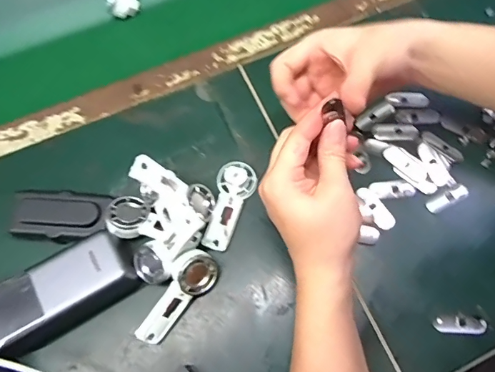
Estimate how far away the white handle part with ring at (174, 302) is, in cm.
40.7
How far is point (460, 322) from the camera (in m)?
0.41
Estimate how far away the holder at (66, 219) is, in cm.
43.7
